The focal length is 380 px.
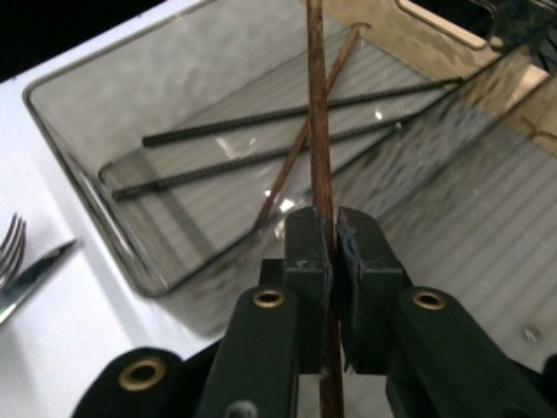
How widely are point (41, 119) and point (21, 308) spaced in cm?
11.2

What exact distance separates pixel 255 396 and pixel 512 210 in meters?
0.230

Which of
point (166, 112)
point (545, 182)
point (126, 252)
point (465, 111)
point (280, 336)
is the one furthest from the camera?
point (166, 112)

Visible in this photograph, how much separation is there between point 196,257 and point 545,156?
0.234 metres

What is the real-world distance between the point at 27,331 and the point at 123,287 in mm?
57

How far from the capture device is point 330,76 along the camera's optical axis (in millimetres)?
294

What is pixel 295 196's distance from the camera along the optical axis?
0.243m

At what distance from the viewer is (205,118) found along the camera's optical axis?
0.290 m

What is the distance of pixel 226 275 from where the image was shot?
0.156 metres

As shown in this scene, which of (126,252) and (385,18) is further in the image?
(385,18)

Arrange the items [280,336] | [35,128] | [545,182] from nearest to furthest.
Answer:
1. [280,336]
2. [545,182]
3. [35,128]

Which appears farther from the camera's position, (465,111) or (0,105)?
(0,105)

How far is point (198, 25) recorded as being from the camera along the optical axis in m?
0.247

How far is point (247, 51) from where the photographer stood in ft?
0.932

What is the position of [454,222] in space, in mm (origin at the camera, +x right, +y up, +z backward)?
(106, -8, -225)

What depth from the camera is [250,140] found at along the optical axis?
0.272 metres

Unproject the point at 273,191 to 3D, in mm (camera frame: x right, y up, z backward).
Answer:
(-3, 11, -247)

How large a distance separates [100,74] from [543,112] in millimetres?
277

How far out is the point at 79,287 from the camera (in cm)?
22.8

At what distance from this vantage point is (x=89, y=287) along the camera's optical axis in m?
0.228

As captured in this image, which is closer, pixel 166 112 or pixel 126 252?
pixel 126 252

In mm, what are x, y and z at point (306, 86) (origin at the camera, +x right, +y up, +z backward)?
(22, 96, -296)

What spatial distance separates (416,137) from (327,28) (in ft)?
0.602
